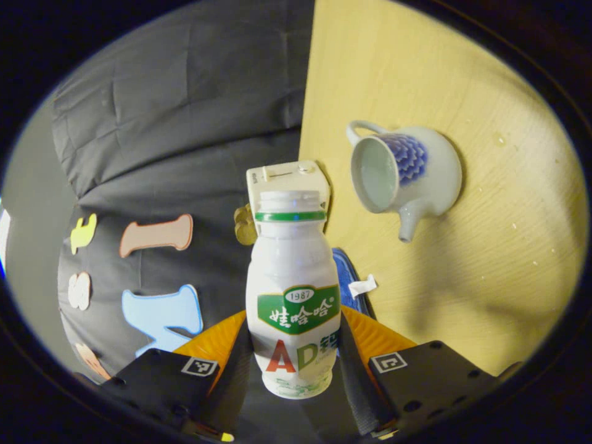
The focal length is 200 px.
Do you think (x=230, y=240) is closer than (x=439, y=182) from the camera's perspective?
No

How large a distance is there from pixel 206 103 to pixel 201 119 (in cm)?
6.9

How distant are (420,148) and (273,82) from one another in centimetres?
67.6

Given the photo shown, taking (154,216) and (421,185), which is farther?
(154,216)

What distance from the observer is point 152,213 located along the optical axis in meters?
0.63

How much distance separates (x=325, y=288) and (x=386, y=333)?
0.05m

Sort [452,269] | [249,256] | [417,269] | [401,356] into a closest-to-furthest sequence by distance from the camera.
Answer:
[401,356]
[452,269]
[417,269]
[249,256]

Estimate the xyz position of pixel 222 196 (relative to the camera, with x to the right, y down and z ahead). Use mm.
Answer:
(-269, -109, 688)

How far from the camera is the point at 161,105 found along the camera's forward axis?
0.48 meters

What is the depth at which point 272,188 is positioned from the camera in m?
0.38

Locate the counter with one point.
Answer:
(486, 259)

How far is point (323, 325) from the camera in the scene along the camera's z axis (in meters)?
0.10

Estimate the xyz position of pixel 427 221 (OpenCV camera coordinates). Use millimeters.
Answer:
(138, -2, 174)

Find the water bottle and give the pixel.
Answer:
(292,296)

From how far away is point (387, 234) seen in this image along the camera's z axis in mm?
253

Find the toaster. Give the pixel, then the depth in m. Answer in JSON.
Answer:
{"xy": [289, 180], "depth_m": 0.389}

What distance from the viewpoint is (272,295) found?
0.09 meters

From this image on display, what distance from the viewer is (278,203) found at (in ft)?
0.33

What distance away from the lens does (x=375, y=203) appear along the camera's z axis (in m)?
0.15

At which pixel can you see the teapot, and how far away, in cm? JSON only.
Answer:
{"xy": [406, 172], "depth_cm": 11.3}

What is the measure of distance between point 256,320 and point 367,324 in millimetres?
71
